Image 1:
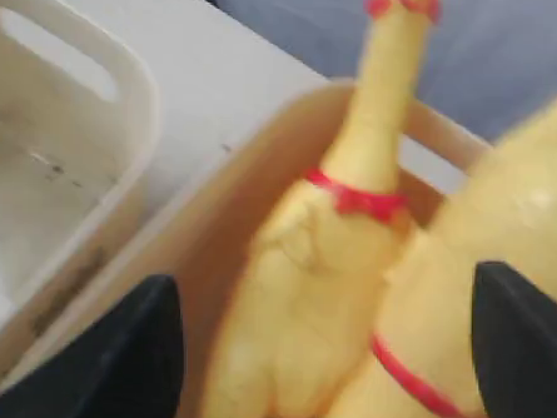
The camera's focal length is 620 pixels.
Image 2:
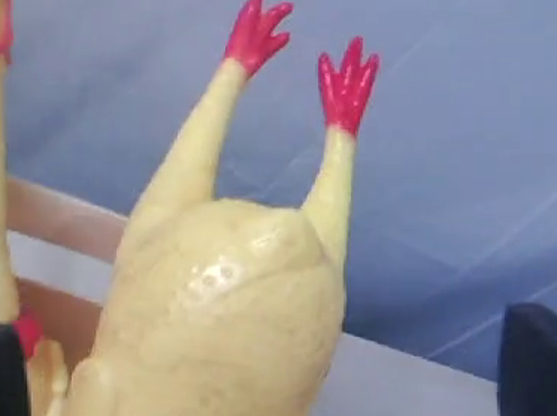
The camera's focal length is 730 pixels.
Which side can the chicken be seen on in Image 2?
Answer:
left
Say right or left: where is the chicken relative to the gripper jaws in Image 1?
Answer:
right
